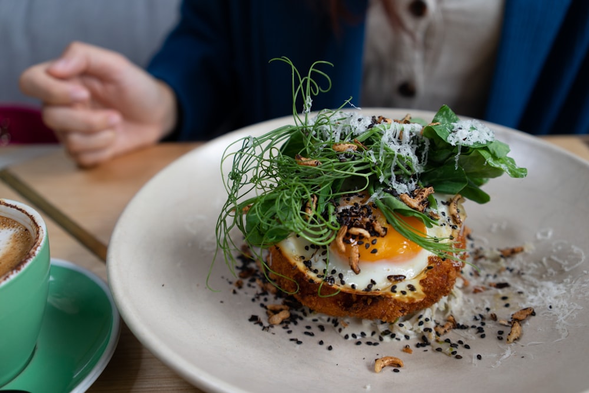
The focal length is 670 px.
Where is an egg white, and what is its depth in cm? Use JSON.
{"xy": [368, 270], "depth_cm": 33.4}
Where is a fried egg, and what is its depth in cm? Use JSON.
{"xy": [374, 252], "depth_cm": 33.0}
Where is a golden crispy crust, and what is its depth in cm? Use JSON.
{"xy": [360, 299], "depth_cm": 33.9}
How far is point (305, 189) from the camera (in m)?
0.335
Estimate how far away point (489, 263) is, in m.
0.388
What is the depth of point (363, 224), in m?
0.333
